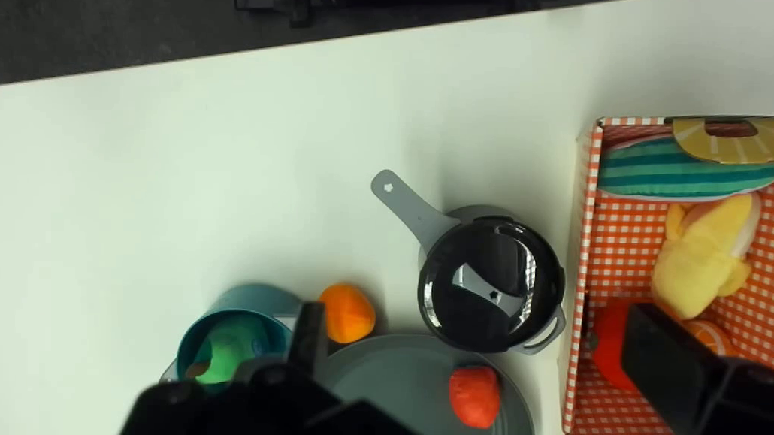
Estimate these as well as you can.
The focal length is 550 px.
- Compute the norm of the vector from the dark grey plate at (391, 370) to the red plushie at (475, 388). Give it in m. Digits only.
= 0.087
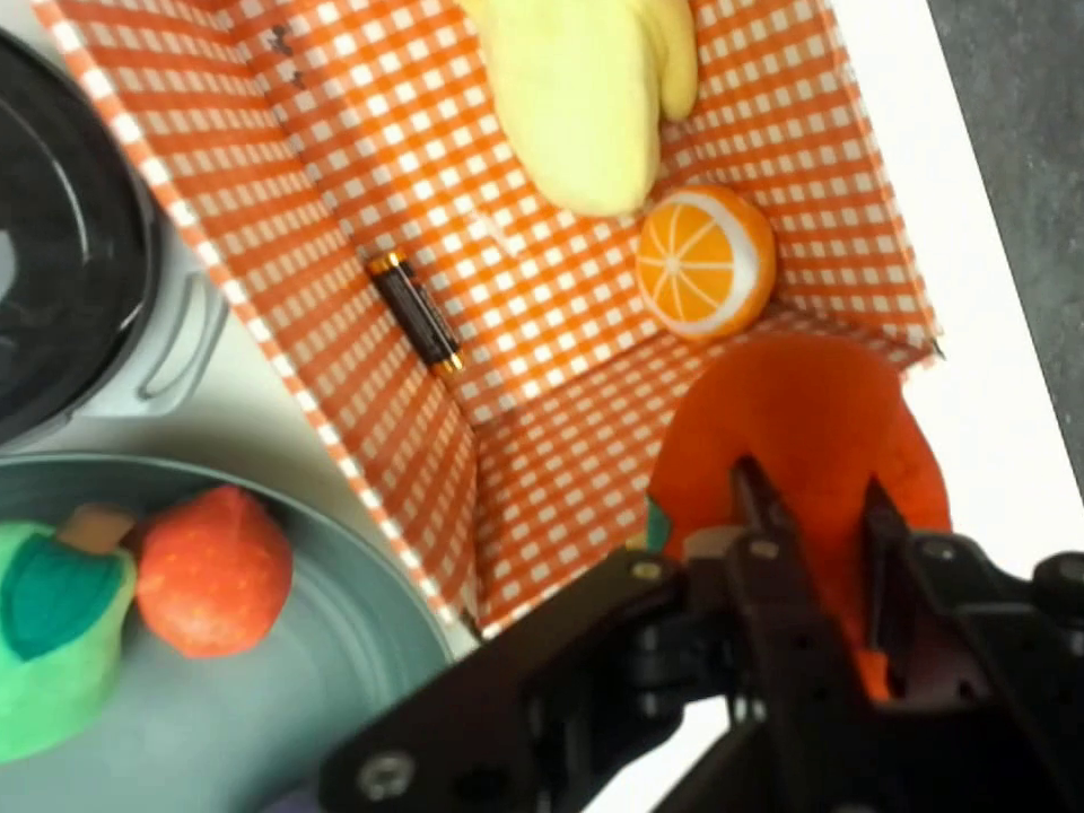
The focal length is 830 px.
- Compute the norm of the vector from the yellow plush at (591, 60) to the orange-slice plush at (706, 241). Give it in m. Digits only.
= 0.073
